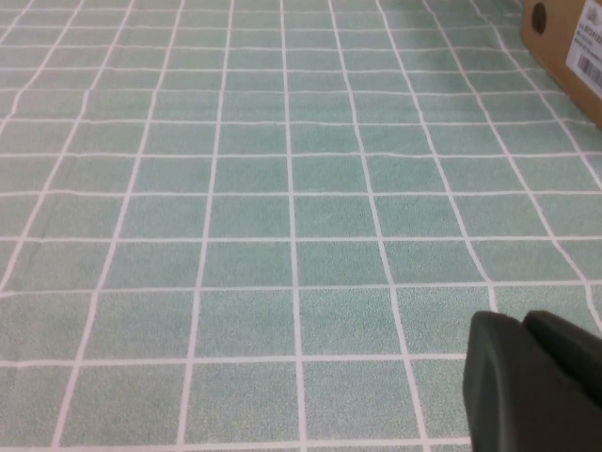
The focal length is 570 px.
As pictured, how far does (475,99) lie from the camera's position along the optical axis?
0.424 m

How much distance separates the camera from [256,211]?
324mm

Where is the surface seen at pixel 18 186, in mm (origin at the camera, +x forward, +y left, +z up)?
(337, 164, 28)

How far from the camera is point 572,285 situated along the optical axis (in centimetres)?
28.6

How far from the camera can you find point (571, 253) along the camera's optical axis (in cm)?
30.3

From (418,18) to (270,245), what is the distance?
1.106 ft

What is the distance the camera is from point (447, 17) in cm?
53.9

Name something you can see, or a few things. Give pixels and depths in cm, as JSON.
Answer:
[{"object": "box", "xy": [567, 38], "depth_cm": 42.6}]

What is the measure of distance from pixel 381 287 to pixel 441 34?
1.046ft

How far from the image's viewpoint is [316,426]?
0.227 m

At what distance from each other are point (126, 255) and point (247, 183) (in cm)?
8.7

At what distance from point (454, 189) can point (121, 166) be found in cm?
20.5

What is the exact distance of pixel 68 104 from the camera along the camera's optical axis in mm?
407

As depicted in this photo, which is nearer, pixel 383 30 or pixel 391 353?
pixel 391 353

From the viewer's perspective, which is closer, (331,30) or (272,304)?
(272,304)

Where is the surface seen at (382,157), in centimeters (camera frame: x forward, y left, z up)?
(36.6, -5.5, 4.9)

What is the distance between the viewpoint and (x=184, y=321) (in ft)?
0.868
